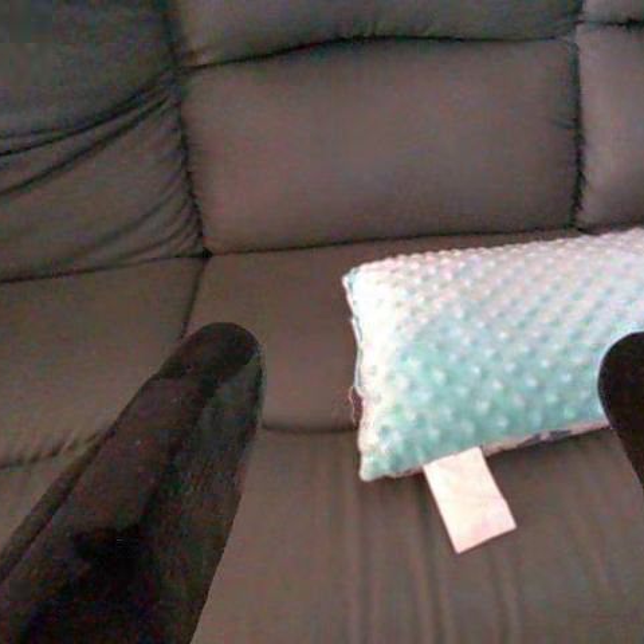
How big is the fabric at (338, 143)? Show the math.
Actual size ≈ 51.4 cm
Edges: (191, 155), (574, 126)
Size in the image = sqrt((574 - 191)^2 + (155 - 126)^2) = 384 px
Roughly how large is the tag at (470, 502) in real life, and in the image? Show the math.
Actual size ≈ 6.3 cm
Edges: (451, 456), (486, 539)
Size in the image = sqrt((486 - 451)^2 + (539 - 456)^2) = 90 px
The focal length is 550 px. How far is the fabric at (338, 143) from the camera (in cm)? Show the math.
Depth = focal length * actual size / size in the image = 550 * 51.4 / 384 = 73.6 cm
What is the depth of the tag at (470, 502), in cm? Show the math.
Depth = focal length * actual size / size in the image = 550 * 6.3 / 90 = 38.5 cm
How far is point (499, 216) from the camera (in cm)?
74.1
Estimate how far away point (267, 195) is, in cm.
70.3
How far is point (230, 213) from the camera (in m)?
0.716
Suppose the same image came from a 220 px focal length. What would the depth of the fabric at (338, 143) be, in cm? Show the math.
Depth = focal length * actual size / size in the image = 220 * 51.4 / 384 = 29.4 cm
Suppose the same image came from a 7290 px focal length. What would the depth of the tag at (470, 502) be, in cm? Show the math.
Depth = focal length * actual size / size in the image = 7290 * 6.3 / 90 = 510.3 cm
